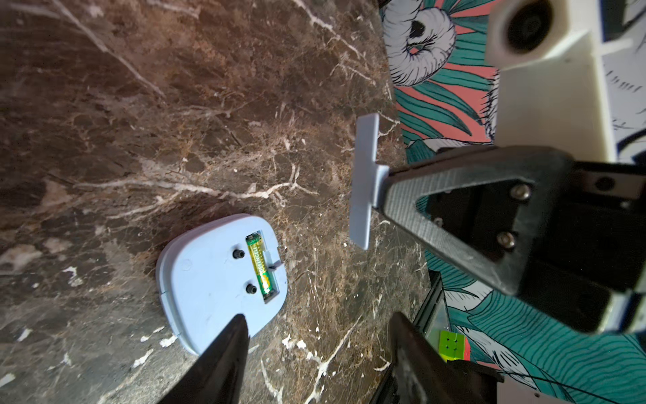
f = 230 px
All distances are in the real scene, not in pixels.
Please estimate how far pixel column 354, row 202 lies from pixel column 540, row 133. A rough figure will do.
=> Around 11cm, point to point.
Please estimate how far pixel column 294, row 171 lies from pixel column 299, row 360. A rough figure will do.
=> Around 21cm, point to point.
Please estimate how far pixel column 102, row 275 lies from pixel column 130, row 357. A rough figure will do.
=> Around 6cm, point to point.
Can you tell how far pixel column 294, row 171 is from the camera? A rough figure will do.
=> The camera is 29cm from pixel column 294, row 171.
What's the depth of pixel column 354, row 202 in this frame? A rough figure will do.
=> It's about 11cm away.
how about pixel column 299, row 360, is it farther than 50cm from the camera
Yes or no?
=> no
